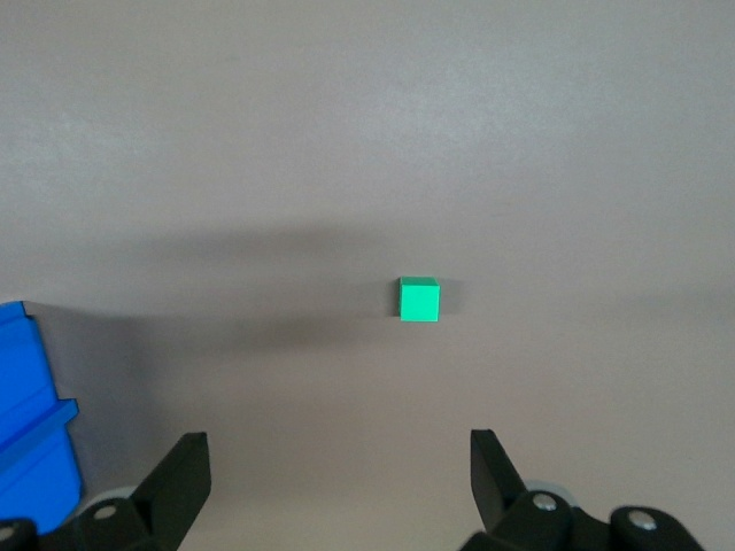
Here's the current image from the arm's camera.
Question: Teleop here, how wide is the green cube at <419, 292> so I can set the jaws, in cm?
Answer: Something like 3.6 cm.

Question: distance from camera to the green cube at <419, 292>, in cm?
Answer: The depth is 41.3 cm.

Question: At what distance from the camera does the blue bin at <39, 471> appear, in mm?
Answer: About 446 mm.

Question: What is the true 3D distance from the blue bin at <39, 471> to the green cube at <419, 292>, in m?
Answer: I get 0.424 m.

